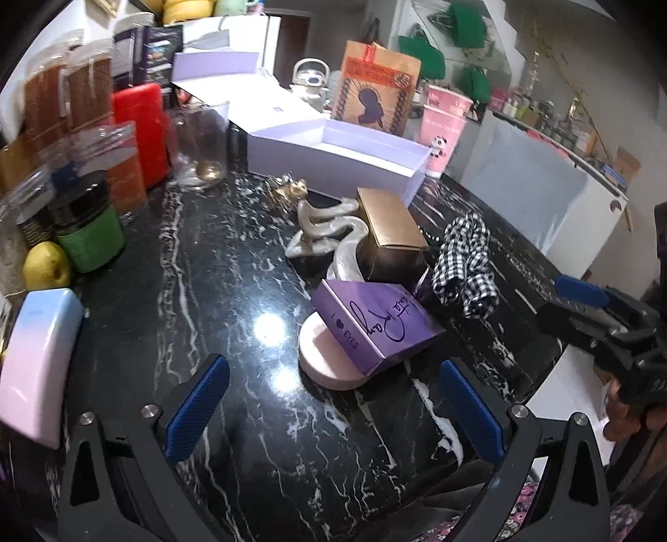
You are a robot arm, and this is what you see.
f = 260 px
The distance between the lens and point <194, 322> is 157 millimetres.
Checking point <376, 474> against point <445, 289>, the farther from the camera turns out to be point <445, 289>.
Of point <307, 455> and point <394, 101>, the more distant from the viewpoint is point <394, 101>.
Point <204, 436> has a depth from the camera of 108 millimetres.
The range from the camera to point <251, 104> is 332 millimetres.
